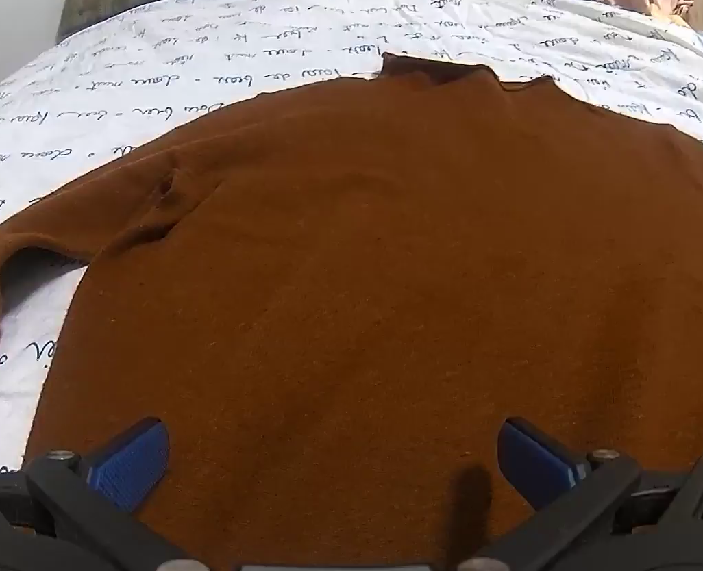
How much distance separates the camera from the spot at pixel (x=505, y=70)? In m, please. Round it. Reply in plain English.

The spot at pixel (x=505, y=70) appears at a camera distance of 0.46 metres.

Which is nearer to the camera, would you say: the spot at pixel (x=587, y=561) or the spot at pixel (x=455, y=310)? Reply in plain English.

Of the spot at pixel (x=455, y=310) and the spot at pixel (x=587, y=561), the one nearer the lens is the spot at pixel (x=587, y=561).

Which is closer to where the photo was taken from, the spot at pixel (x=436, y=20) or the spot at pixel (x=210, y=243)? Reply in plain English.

The spot at pixel (x=436, y=20) and the spot at pixel (x=210, y=243) differ in depth, and the closer of them is the spot at pixel (x=210, y=243).

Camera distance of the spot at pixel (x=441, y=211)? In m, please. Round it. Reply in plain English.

The distance between the lens and the spot at pixel (x=441, y=211) is 0.25 metres.

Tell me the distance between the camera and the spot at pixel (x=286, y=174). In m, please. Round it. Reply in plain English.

The camera sees the spot at pixel (x=286, y=174) at a depth of 0.28 metres.

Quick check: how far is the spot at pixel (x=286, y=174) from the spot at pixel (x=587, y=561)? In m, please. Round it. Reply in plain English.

Straight-line distance, the spot at pixel (x=286, y=174) to the spot at pixel (x=587, y=561): 0.26 metres.

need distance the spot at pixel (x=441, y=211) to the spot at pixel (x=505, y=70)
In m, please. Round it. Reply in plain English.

Measured point to point, the spot at pixel (x=441, y=211) and the spot at pixel (x=505, y=70) are 0.29 metres apart.

